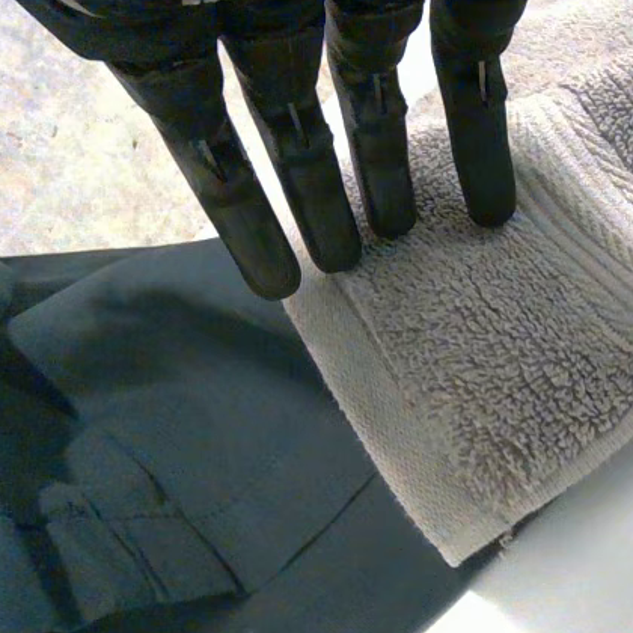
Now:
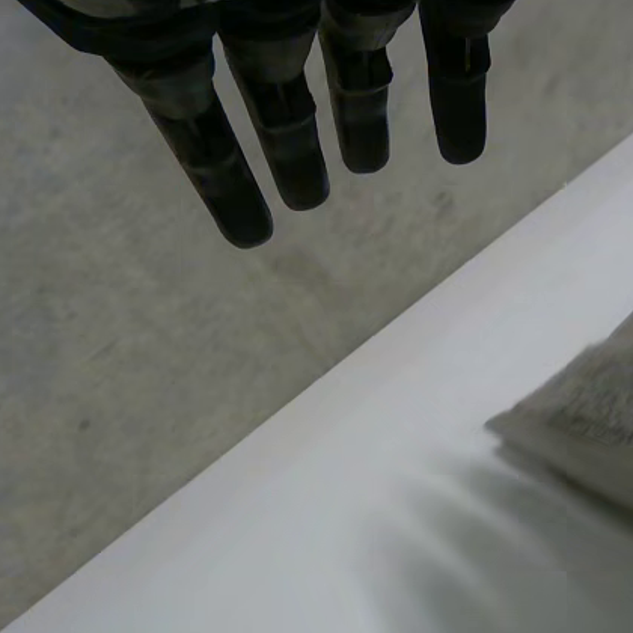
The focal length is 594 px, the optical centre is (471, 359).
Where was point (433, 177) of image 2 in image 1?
out of view
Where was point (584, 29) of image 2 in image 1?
out of view
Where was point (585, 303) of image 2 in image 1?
out of view
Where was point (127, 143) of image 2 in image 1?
out of view
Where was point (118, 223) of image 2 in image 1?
out of view
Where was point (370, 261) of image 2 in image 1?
out of view
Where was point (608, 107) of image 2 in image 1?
out of view
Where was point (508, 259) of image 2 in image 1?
out of view
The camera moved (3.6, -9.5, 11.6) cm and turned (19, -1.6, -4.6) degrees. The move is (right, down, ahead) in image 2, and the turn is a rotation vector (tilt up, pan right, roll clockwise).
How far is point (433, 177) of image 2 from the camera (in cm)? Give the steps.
Match in image 1: out of view, so can't triangulate
Depth by eye ≈ 66.3 cm
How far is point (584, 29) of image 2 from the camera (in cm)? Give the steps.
Match in image 1: out of view, so can't triangulate
Depth by eye ≈ 74.2 cm
